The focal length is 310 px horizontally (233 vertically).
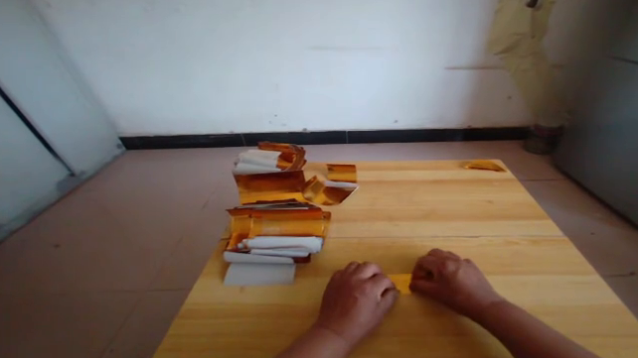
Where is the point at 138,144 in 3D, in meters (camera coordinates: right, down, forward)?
(-1.094, -0.295, 2.061)

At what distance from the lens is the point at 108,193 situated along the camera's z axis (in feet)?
5.607

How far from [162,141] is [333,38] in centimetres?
132.3

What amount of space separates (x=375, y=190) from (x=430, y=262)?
10.07 inches

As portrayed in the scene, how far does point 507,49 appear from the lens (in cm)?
130.8

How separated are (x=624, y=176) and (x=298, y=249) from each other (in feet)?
4.494

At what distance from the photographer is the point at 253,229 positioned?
595 mm

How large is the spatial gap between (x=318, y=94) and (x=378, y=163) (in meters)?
1.088

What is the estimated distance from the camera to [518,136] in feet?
5.481

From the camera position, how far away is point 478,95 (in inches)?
61.11

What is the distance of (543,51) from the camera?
1.264 m

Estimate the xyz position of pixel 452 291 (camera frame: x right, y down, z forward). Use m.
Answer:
(0.167, 0.183, 0.401)

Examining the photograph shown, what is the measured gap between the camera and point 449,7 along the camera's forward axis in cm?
121.7

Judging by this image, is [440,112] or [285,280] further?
[440,112]

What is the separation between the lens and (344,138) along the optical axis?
6.309ft

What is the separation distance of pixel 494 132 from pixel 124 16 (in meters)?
2.092

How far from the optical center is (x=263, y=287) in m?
0.513

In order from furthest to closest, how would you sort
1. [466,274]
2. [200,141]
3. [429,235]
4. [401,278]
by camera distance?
[200,141] → [429,235] → [401,278] → [466,274]

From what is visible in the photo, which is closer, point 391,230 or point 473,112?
point 391,230

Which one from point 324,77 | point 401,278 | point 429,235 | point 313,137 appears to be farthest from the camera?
point 313,137

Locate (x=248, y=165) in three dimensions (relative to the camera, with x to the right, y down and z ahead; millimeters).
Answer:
(-144, -41, 674)

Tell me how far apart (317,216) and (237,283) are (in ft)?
0.568

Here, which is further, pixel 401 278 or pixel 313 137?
pixel 313 137
